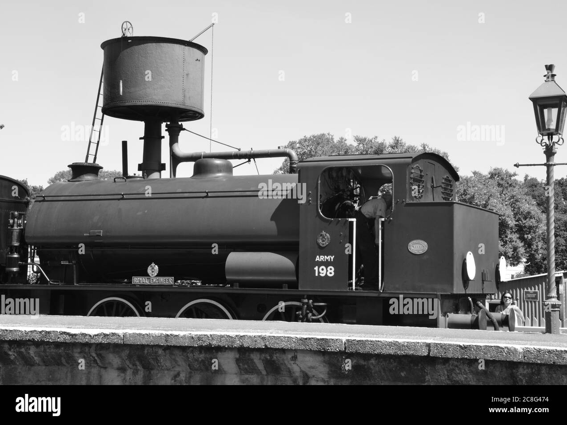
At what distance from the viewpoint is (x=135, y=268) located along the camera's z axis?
12.8 m

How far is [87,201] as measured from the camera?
42.9 feet

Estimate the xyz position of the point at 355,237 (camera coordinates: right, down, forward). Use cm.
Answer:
(117, 41, 1049)

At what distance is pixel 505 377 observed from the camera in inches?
259

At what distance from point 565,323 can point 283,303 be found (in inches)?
467

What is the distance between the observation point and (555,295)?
10.8 meters

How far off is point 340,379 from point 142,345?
2.42 m

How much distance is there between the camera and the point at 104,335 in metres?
7.82

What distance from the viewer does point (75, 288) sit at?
12.4m

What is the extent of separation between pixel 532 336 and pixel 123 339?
507 centimetres

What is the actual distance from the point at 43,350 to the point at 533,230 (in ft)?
173

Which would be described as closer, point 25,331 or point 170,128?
point 25,331

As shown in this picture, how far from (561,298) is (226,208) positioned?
12.5 metres

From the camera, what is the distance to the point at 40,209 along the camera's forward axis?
1339 cm

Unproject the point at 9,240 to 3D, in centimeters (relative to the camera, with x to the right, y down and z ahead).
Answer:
(-575, 59, 1351)

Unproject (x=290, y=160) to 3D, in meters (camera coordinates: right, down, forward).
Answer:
(0.15, -1.10, 13.49)

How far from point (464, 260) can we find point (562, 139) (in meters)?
2.89

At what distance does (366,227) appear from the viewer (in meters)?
10.7

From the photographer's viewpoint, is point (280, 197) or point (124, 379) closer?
point (124, 379)

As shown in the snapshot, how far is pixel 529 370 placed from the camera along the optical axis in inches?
255

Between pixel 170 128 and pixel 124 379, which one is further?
pixel 170 128
